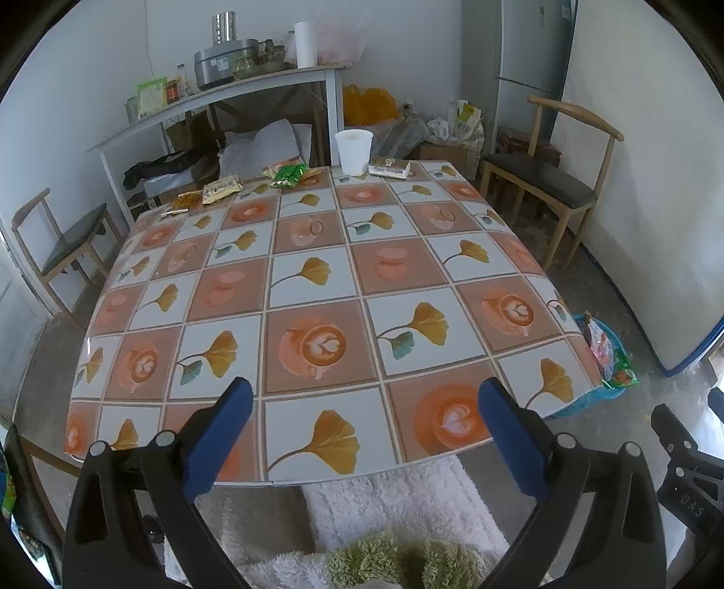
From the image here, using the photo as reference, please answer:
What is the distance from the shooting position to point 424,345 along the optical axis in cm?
23.4

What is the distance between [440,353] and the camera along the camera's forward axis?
0.748ft

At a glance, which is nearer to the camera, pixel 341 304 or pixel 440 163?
pixel 341 304

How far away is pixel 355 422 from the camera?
0.620ft

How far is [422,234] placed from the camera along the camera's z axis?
355 mm

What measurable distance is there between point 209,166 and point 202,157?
0.068 m

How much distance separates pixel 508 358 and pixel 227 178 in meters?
0.590

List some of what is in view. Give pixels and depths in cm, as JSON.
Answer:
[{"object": "flat box", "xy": [389, 168], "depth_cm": 48.0}, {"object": "patterned table", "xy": [316, 281], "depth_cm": 29.6}, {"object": "cluttered shelf", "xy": [217, 94], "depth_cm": 65.2}, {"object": "white paper cup", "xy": [353, 152], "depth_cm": 46.4}]

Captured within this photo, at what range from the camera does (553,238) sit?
2.410 feet

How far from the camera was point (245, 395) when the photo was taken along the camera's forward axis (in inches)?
3.91

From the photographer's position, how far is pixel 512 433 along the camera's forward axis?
0.076m

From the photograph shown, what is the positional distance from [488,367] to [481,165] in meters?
1.782

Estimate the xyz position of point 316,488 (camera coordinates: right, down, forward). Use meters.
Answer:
(-0.038, 0.155, 0.194)

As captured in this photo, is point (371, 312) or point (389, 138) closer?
point (371, 312)

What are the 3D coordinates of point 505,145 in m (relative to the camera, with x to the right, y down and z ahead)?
(0.712, -0.783, 1.084)

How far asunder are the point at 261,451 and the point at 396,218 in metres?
0.336

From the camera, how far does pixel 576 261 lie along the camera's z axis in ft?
3.443

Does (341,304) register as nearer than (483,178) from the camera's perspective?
Yes
